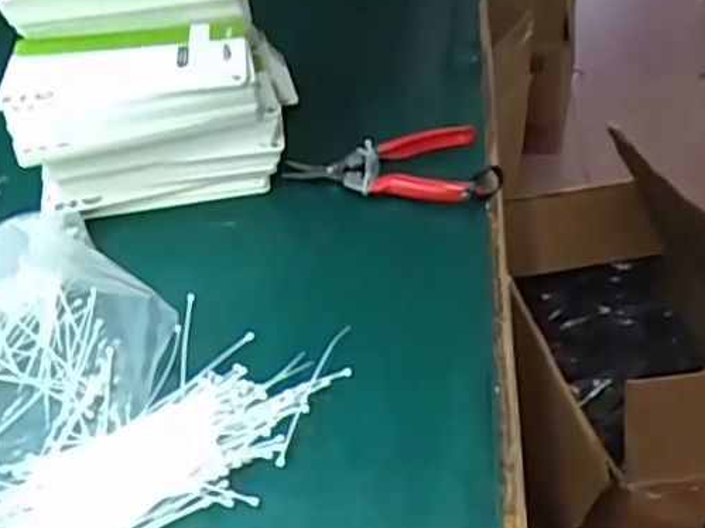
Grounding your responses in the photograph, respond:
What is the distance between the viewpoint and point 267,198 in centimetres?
67.9

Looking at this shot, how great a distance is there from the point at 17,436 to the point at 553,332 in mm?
1056

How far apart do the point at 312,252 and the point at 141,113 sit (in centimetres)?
16.2

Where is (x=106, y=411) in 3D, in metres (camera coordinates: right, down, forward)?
(-0.153, 0.092, 0.518)

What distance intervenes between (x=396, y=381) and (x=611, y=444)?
2.771 ft

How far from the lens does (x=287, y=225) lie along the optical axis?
0.659 meters

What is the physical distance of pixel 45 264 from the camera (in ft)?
1.914

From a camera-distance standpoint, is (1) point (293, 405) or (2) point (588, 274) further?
(2) point (588, 274)

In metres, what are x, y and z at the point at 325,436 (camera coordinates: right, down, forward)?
(-0.016, 0.104, 0.496)

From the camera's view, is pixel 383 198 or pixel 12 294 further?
pixel 383 198

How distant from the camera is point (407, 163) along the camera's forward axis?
71.3 centimetres

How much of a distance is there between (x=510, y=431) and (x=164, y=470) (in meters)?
0.205

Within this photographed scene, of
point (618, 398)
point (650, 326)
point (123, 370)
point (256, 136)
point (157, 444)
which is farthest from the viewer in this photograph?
point (650, 326)

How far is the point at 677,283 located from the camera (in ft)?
4.434

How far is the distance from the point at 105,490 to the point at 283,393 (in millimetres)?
117

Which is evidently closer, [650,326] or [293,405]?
[293,405]

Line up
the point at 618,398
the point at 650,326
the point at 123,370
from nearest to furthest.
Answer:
the point at 123,370
the point at 618,398
the point at 650,326

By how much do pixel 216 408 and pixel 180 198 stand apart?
0.729 ft

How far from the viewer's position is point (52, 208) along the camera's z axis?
656mm

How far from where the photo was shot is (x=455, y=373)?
0.556 m

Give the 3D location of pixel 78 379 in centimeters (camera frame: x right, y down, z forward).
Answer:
(-17.7, 7.5, 54.1)

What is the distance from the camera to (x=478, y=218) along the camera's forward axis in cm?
66.4

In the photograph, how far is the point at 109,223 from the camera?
2.139 feet
